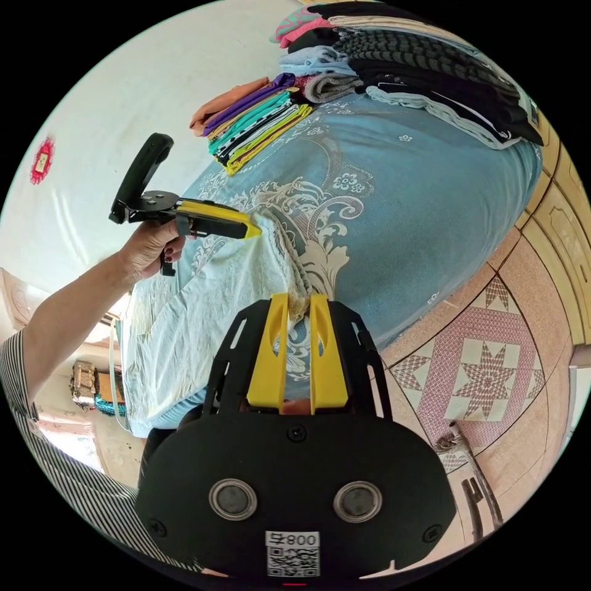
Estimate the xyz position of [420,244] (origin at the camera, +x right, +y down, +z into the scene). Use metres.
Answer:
(0.228, -0.104, 0.263)

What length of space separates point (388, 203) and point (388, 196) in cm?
2.2

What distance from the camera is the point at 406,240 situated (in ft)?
0.91

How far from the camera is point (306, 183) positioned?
423 mm

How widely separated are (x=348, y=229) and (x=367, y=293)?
141mm

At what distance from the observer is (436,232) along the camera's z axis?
0.818ft

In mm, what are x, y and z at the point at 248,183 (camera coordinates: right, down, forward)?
(-193, -455, 570)

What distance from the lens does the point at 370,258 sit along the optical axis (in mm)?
304

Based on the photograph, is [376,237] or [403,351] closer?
[376,237]

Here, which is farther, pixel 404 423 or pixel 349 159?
pixel 404 423

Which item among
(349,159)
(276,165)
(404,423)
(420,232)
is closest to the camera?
(420,232)

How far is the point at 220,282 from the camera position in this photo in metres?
0.48

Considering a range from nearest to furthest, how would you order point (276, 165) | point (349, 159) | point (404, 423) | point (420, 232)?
point (420, 232) → point (349, 159) → point (276, 165) → point (404, 423)

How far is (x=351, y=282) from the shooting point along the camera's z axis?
31.3cm

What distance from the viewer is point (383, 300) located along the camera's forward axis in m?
0.29

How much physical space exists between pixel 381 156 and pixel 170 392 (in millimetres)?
1056

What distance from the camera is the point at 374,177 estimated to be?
325mm

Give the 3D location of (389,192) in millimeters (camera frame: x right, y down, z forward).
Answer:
(201, -235, 303)

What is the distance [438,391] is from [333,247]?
3.698 feet

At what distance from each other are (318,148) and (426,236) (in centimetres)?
45.6

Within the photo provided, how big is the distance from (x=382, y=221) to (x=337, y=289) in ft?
0.55

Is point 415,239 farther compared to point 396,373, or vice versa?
point 396,373

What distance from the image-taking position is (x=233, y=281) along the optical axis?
0.45 meters
